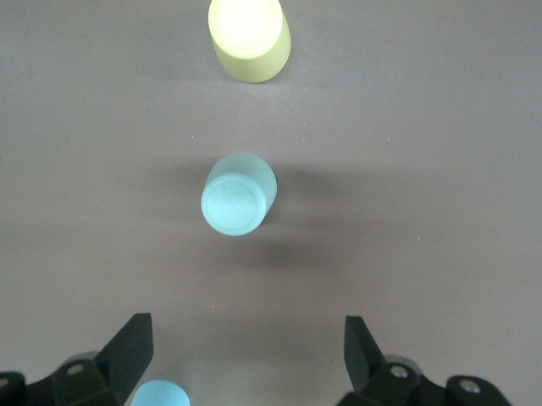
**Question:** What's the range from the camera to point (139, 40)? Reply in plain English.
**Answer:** It's roughly 326 mm from the lens.

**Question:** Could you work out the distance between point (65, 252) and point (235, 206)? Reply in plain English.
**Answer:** The distance is about 246 mm.

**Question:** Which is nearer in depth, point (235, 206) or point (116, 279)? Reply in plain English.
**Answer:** The closer one is point (235, 206).

